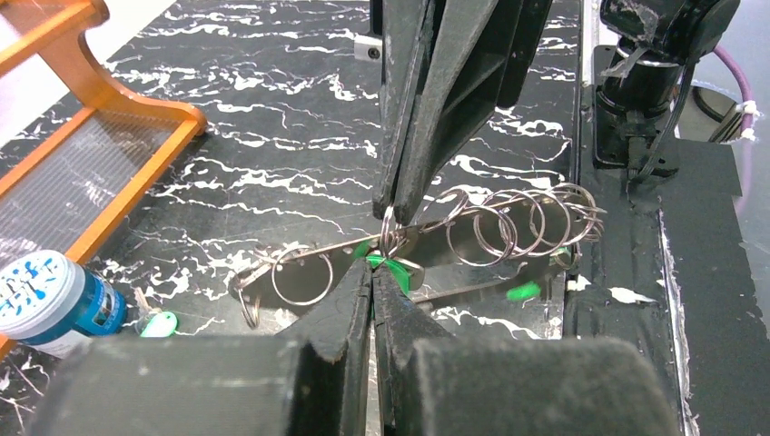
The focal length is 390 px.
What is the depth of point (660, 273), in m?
0.299
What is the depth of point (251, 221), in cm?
38.3
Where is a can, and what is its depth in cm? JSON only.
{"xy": [63, 306], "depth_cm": 28.0}
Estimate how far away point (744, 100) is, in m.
0.385
